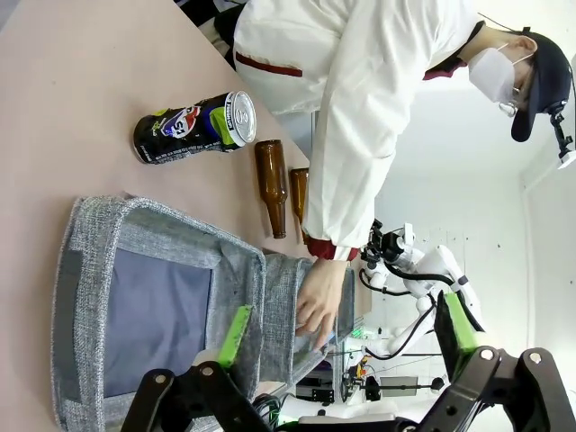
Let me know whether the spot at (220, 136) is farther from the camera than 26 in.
No

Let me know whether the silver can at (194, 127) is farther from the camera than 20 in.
No

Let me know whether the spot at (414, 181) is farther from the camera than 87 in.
Yes

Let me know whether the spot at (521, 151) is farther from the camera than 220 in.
No

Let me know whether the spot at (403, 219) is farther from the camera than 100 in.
Yes

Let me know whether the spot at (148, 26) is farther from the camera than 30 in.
No

